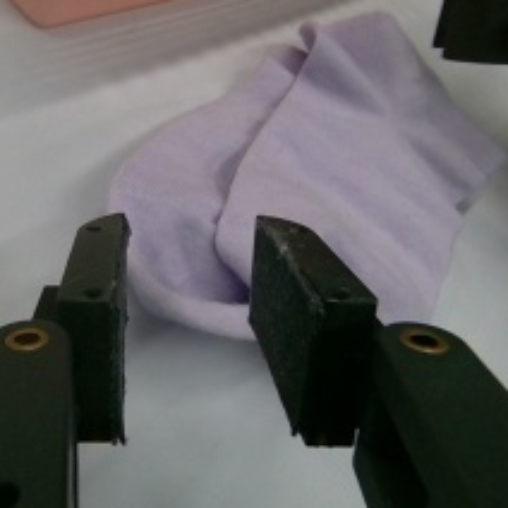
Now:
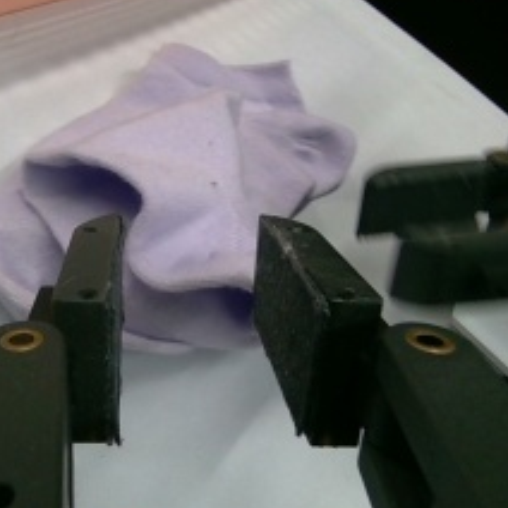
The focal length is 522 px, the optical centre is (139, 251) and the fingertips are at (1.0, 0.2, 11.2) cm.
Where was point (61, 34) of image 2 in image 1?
[175, 32]
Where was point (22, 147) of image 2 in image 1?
[137, 136]
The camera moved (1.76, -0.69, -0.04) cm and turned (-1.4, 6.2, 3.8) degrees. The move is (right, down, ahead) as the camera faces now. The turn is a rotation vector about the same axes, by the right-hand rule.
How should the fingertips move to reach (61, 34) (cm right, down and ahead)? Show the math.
Same point in image 1: (175, 32)
Lens distortion: small
Corrected for the turn = (175, 32) rotated by (1.4, -6.2, -3.8) degrees = (103, 17)
Parallax in x = 103 - 61 = 42 px
Pixels from centre = 103 - 139 = -36 px
Depth = (focal length · move right - pixels from centre · move ahead) / parallax = (522 · 1.76 - (-36) · (-0.04)) / 42 = (918.72 - 1.44) / 42 = 917.28 / 42 = 21.8 cm
Right of the camera = (x - centre x) · depth / focal length = (61 - 139) · 21.8 / 522 = -3.3 cm
Down from the camera = (y - centre y) · depth / focal length = (34 - 251) · 21.8 / 522 = -9.1 cm
Offset = (right, down, depth) - fingertips = (-3.3, -9.1, 21.8) - (1.0, 0.2, 11.2) = (-4.3, -9.3, 10.6) cm
Between the fingers? no
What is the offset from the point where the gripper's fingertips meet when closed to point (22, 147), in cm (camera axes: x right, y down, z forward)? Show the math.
Same point in image 1: (137, 136)
Lens distortion: small
Corrected for the turn = (137, 136) rotated by (1.4, -6.2, -3.8) degrees = (72, 124)
Parallax in x = 72 - 22 = 50 px
Pixels from centre = 72 - 139 = -67 px
Depth = (focal length · move right - pixels from centre · move ahead) / parallax = (522 · 1.76 - (-67) · (-0.04)) / 50 = (918.72 - 2.68) / 50 = 916.04 / 50 = 18.3 cm
Right of the camera = (x - centre x) · depth / focal length = (22 - 139) · 18.3 / 522 = -4.1 cm
Down from the camera = (y - centre y) · depth / focal length = (147 - 251) · 18.3 / 522 = -3.6 cm
Offset = (right, down, depth) - fingertips = (-4.1, -3.6, 18.3) - (1.0, 0.2, 11.2) = (-5.1, -3.8, 7.1) cm
Between the fingers? no
